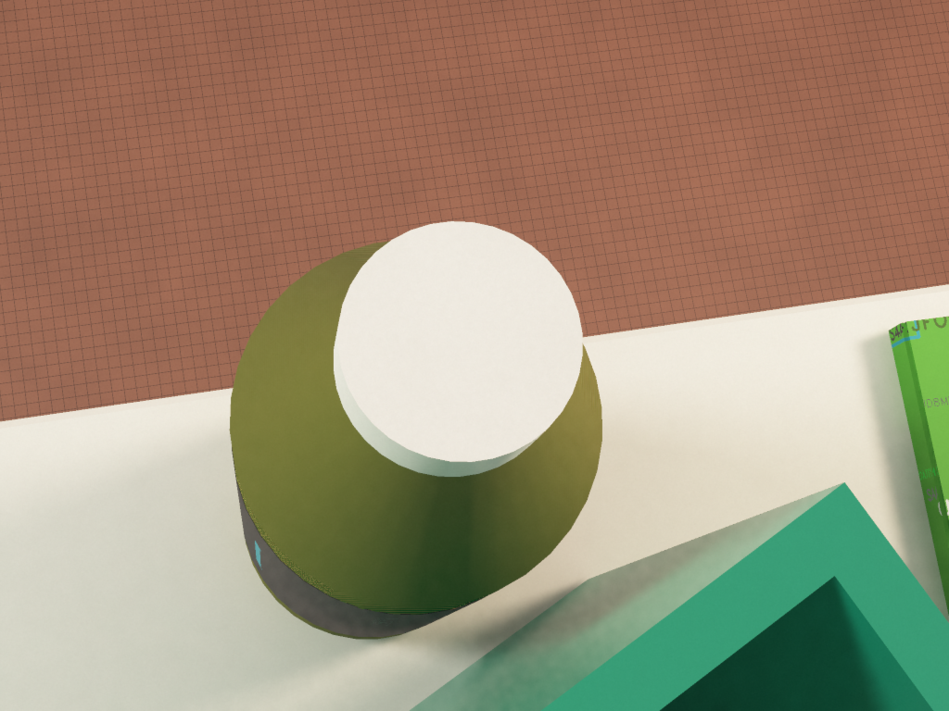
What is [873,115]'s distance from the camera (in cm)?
119.8

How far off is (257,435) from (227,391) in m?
0.141

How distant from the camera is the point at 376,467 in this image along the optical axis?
20.9 centimetres

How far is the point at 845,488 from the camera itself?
20.5 centimetres

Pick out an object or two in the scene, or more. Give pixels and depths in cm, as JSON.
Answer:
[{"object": "bottle", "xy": [428, 414], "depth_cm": 18.8}]

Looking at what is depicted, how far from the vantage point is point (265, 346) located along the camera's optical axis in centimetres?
23.5

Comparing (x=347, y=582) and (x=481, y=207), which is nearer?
(x=347, y=582)

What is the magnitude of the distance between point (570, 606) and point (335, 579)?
10.1 centimetres

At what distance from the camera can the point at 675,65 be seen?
1.186 metres

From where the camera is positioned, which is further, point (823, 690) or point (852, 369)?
point (852, 369)

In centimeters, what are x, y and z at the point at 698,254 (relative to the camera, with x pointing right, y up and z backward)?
(16.5, 7.5, -115.6)

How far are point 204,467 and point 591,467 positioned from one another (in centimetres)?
14.7

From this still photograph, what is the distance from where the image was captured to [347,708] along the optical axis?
14.04 inches

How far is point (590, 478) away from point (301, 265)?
88.7 cm

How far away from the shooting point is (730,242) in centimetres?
116.1

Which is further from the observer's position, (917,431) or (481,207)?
(481,207)

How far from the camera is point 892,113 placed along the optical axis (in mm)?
1200

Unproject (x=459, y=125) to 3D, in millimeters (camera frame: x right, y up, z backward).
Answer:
(-11, 170, -1153)
